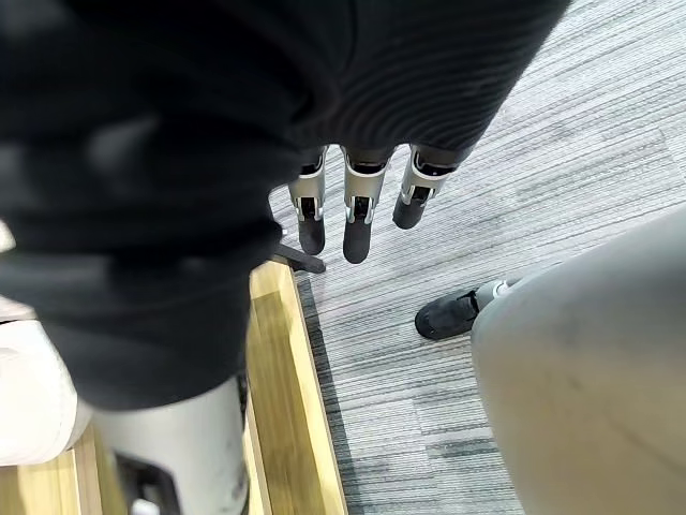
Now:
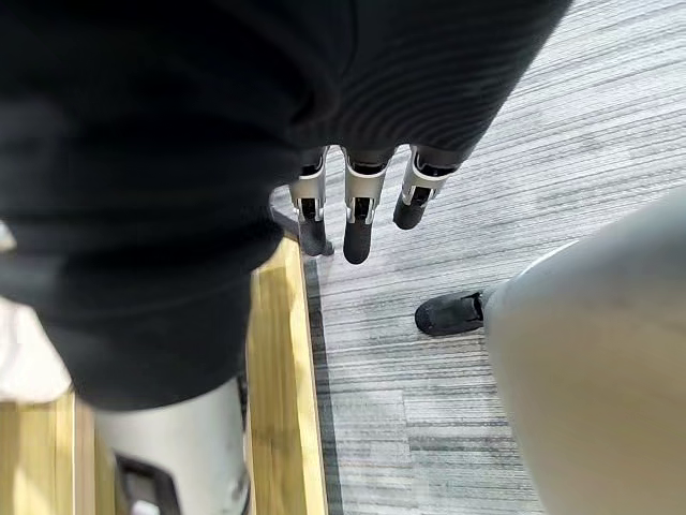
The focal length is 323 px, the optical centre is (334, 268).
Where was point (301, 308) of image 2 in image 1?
[300, 330]
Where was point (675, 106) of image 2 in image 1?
[637, 85]
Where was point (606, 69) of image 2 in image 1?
[564, 58]
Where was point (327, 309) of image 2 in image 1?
[327, 326]
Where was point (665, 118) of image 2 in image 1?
[629, 97]
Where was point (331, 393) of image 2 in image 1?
[341, 411]
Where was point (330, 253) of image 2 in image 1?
[323, 271]
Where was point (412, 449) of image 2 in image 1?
[430, 457]
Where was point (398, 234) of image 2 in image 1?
[391, 241]
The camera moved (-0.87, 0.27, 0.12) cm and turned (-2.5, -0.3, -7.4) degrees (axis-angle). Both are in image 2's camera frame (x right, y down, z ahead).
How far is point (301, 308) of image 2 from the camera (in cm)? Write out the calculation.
Same point in image 1: (300, 330)
Lens distortion: small
Corrected for the turn = (300, 330) rotated by (2.5, 0.3, 7.4) degrees = (295, 311)
Parallax in x = 295 - 301 = -6 px, too small to triangulate
Depth by eye: about 53.8 cm
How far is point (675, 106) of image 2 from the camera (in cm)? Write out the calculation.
Same point in image 1: (637, 85)
Lens distortion: too large to triangulate
Depth by eye: about 44.6 cm
